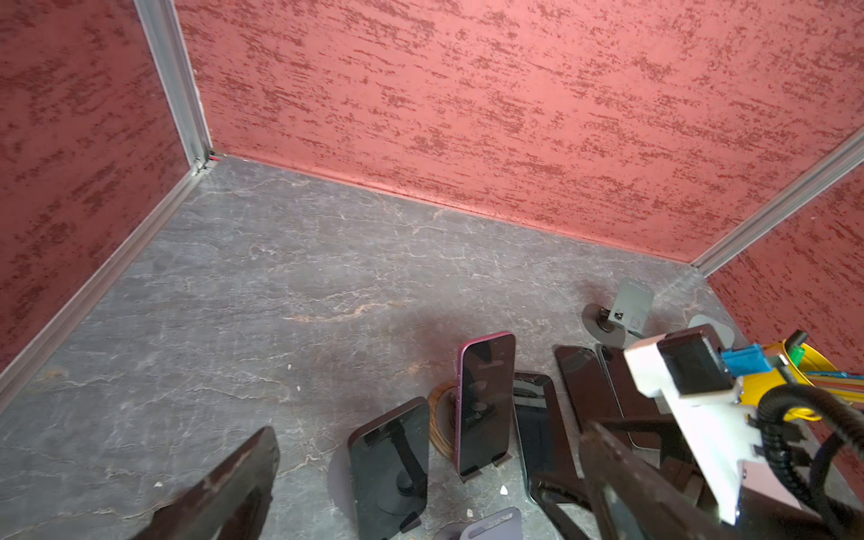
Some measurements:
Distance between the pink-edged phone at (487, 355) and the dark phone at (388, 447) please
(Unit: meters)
Roughly 0.125 m
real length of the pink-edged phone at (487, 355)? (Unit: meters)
Roughly 0.150 m
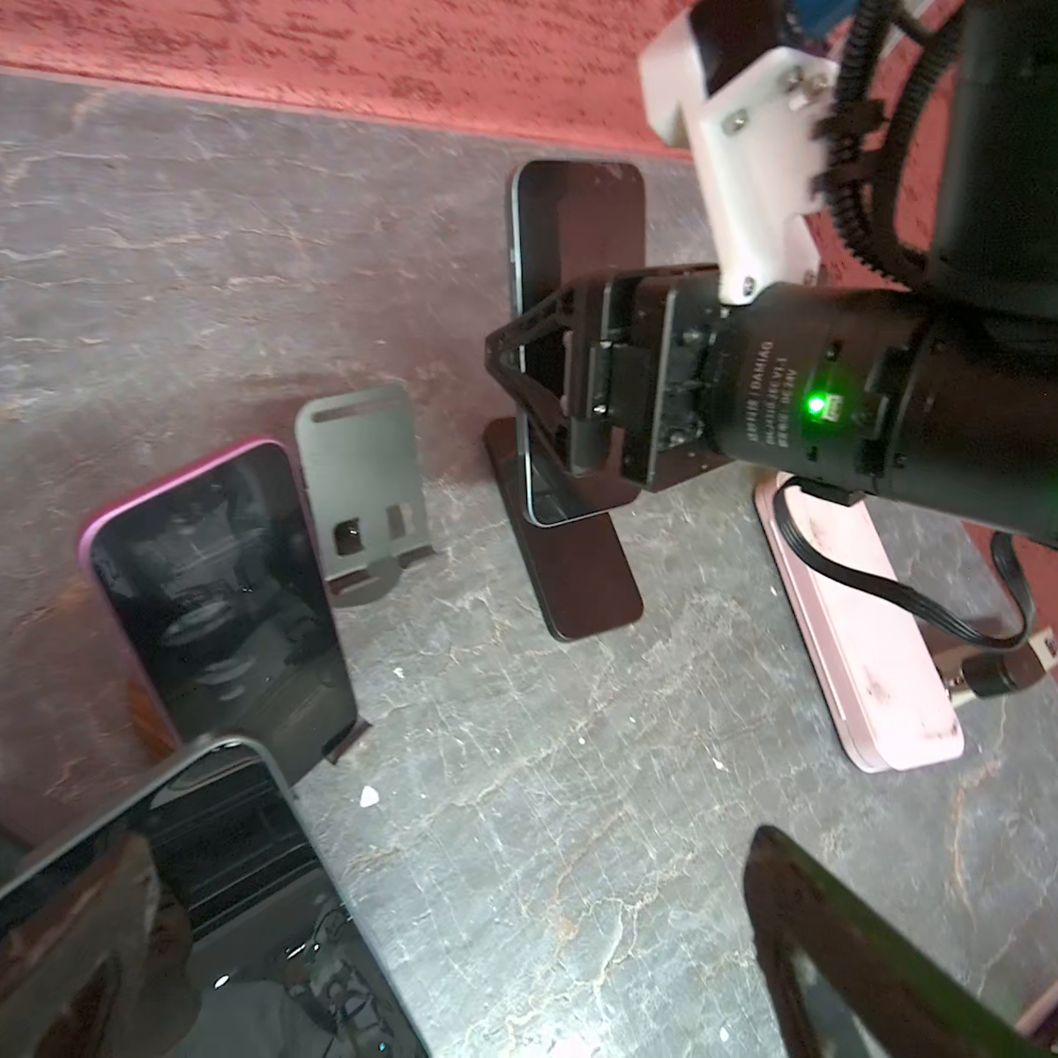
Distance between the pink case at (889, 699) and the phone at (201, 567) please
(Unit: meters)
Roughly 0.432 m
